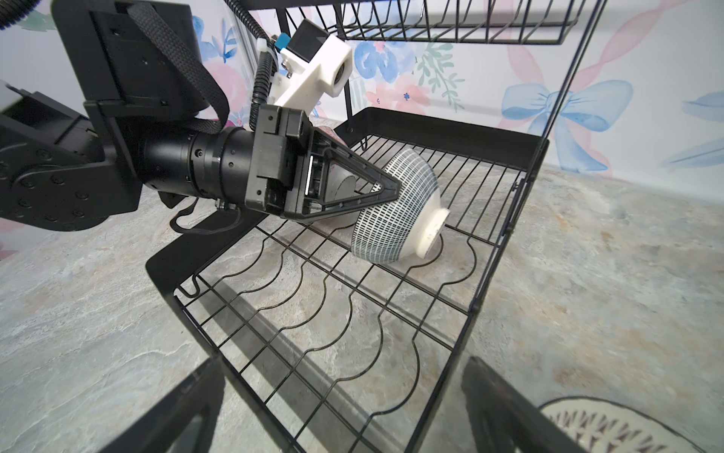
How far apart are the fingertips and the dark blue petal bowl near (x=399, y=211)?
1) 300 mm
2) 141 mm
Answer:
2
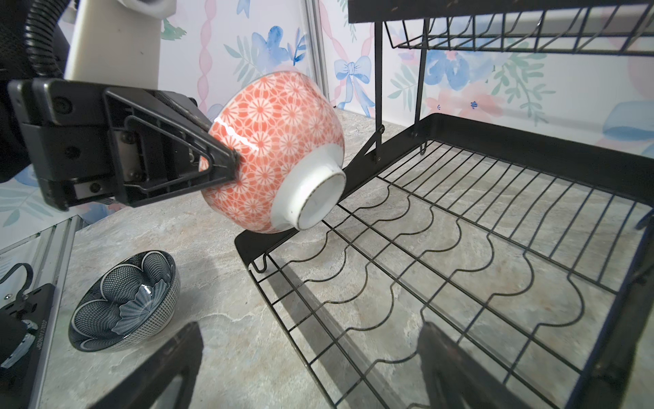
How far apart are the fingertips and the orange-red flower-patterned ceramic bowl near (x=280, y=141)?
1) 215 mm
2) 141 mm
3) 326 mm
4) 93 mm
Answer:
4
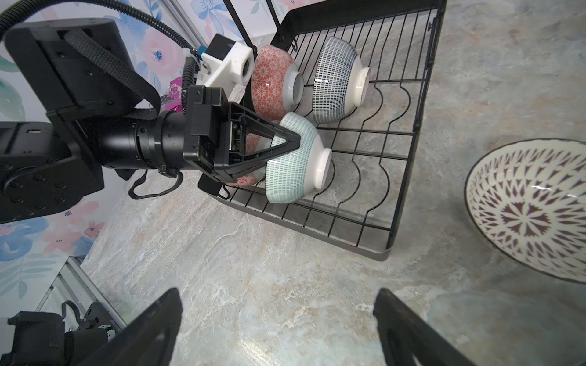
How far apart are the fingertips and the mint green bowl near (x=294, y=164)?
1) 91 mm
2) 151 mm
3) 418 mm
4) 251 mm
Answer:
2
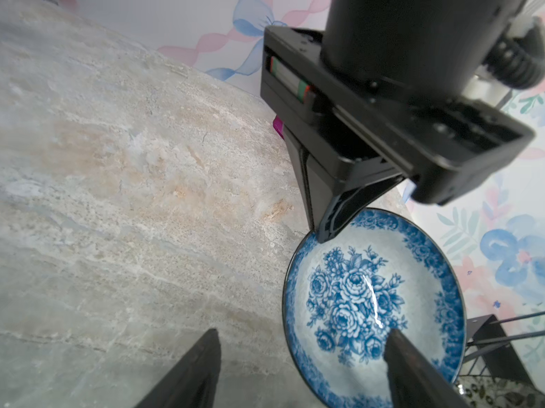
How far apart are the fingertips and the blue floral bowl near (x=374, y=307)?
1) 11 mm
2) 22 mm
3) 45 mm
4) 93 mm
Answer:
4
